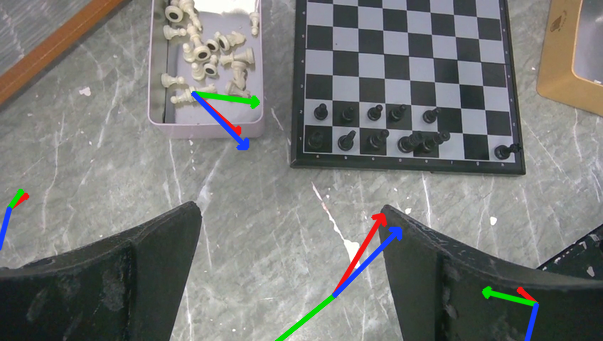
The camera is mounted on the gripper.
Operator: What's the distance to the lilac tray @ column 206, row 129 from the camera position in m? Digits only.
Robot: 0.323
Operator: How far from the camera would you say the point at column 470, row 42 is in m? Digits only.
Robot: 0.387
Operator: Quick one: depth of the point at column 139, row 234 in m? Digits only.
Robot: 0.099
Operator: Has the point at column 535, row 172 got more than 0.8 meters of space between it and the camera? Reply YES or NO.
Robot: NO
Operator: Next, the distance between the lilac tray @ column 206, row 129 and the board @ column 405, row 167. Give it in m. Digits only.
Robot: 0.225
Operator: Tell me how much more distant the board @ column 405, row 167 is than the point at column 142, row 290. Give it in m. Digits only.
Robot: 0.256
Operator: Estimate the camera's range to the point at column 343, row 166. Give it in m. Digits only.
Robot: 0.346
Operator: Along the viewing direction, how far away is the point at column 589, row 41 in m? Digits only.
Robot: 0.419
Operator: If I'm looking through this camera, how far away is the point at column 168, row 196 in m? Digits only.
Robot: 0.339
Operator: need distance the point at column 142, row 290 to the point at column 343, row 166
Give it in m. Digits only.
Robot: 0.273
